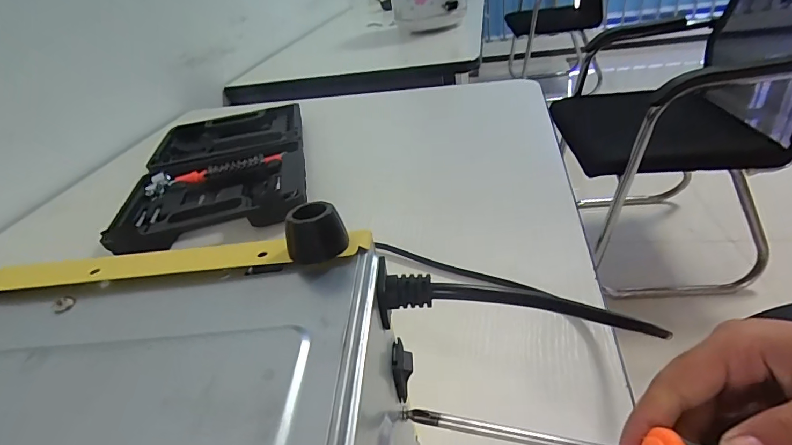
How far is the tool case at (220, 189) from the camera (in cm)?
57.6
